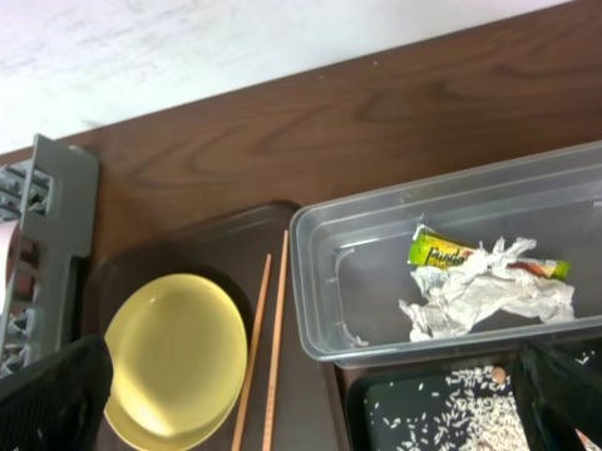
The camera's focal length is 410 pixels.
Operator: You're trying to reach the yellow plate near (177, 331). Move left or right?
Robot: left
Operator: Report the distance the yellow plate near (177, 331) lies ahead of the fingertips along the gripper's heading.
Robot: 0.300 metres
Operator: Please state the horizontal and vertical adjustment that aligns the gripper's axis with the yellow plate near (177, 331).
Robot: 0.150 metres to the left / 0.235 metres down
